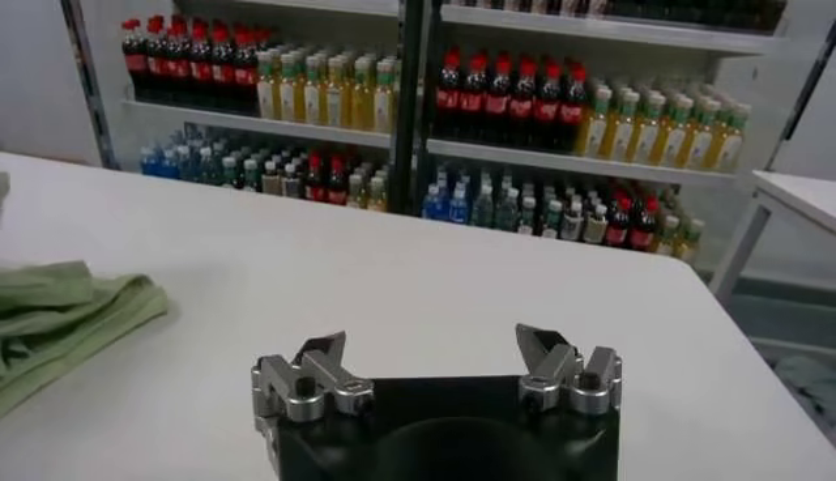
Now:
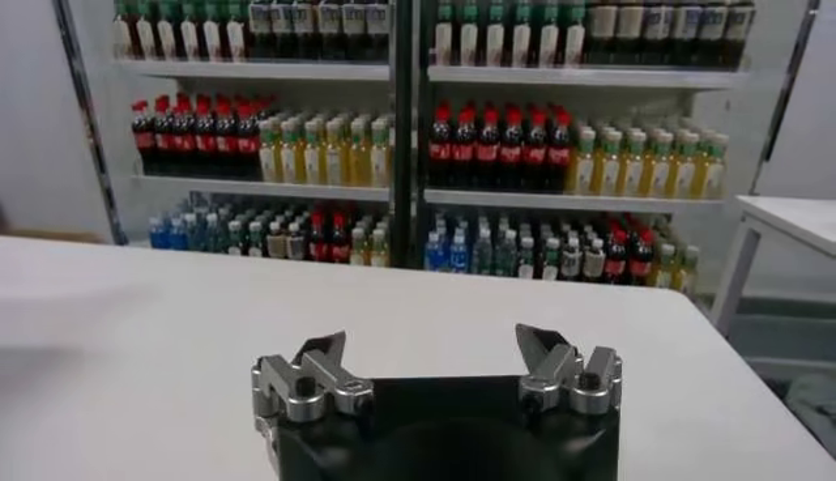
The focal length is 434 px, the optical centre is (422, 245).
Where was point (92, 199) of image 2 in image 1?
[84, 124]
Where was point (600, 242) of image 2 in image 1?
[603, 208]
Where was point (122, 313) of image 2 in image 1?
[94, 237]
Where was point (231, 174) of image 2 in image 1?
[227, 107]
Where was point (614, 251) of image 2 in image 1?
[617, 219]
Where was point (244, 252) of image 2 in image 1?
[238, 191]
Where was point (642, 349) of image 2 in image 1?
[637, 316]
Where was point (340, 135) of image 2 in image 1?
[343, 73]
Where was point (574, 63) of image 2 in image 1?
[597, 13]
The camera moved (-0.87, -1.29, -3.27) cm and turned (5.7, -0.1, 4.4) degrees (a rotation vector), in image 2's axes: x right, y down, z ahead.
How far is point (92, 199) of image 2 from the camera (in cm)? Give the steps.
In image 1: (84, 124)
Lens distortion: small
Without the rotation = (84, 124) rotated by (-5.7, 0.1, -4.4) degrees = (85, 195)
Parallax in x = 85 - 92 = -7 px, too small to triangulate
Depth by eye ≈ 222.9 cm
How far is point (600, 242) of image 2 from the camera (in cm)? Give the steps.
In image 1: (603, 208)
Lens distortion: small
Without the rotation = (603, 208) rotated by (-5.7, 0.1, -4.4) degrees = (601, 237)
Parallax in y = 237 - 242 = -5 px, too small to triangulate
Depth by eye ≈ 136.6 cm
